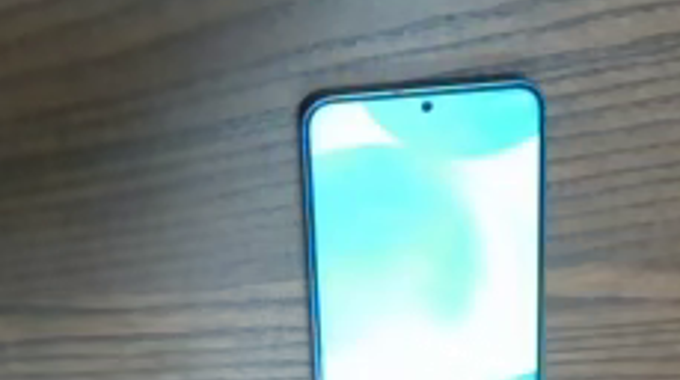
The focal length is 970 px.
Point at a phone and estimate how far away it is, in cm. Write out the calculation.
Pixel: (420, 152)
Opposite edges: (314, 319), (542, 306)
Size in pixels = sqrt((542 - 314)^2 + (319 - 306)^2) = 228 px
Physical size ≈ 7.5 cm
Depth = focal length * physical size / size in pixels = 970 * 7.5 / 228 = 31.9 cm
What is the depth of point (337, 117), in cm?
28.5
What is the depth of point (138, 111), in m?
0.281
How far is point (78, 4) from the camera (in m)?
0.271
